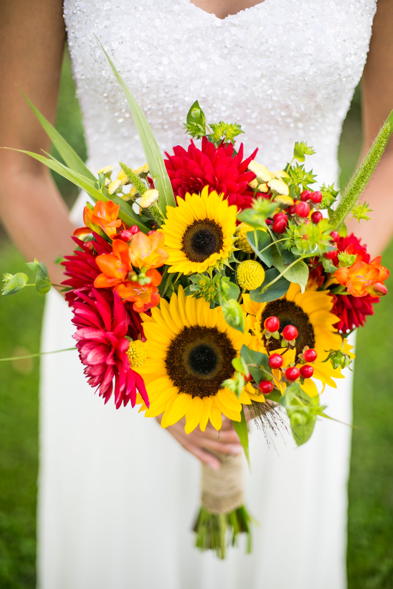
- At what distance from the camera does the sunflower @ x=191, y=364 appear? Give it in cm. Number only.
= 58.3
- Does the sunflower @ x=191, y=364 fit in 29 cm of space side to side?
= yes
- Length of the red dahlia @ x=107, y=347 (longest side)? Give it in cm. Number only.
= 11.1
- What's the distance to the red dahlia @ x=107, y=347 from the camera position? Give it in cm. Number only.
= 51.7
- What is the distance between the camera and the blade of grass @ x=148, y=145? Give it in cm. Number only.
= 56.2
